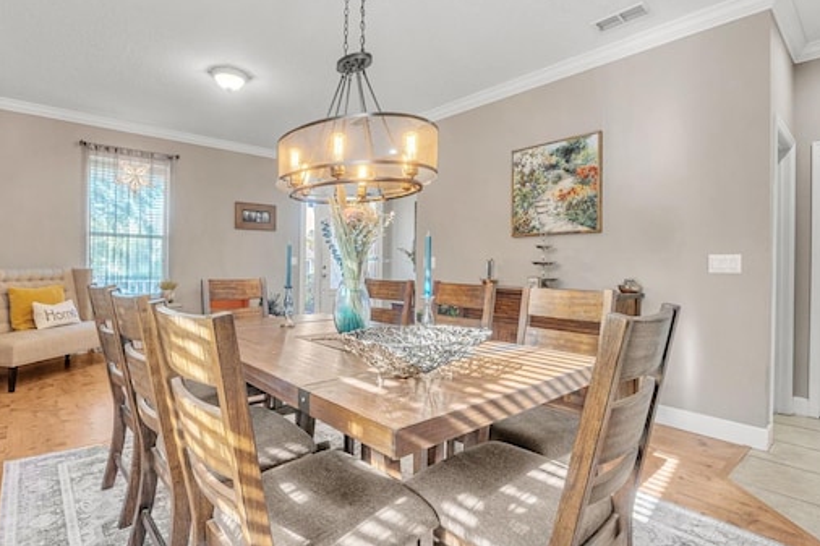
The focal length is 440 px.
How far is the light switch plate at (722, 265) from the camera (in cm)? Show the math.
Opposite edges: (707, 264), (742, 264)
Physical span: about 21.8 cm
Span in pixels = 742 - 707 = 35 px
Distance = focal length * physical span / span in pixels = 440 * 21.8 / 35 = 274.1 cm
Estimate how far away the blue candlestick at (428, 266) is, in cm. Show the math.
Opposite edges: (428, 233), (427, 299)
Physical span: about 25.2 cm
Span in pixels = sqrt((428 - 427)^2 + (299 - 233)^2) = 66 px
Distance = focal length * physical span / span in pixels = 440 * 25.2 / 66 = 168.0 cm
